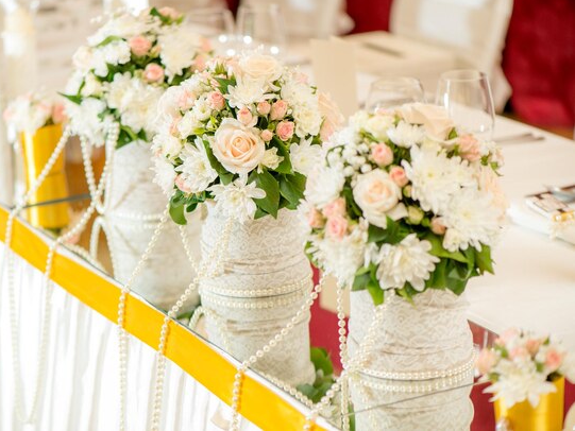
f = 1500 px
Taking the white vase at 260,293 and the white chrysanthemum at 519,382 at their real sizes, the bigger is the white vase.
